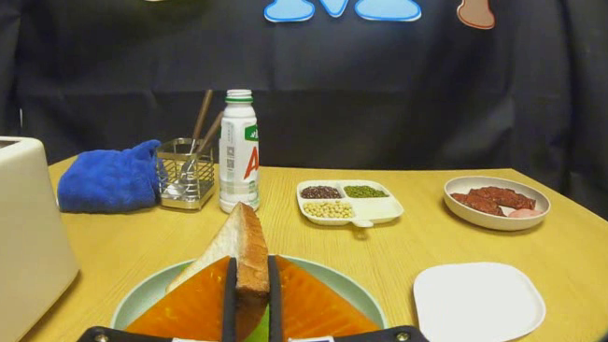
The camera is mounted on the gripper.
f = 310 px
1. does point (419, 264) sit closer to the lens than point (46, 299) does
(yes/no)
No
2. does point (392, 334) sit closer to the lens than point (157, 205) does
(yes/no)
Yes
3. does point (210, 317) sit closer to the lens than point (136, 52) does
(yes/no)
Yes
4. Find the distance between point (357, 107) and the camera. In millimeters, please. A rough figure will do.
658 mm
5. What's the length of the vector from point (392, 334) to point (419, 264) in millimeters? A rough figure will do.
300 mm
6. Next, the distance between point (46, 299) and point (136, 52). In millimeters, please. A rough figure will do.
678 mm
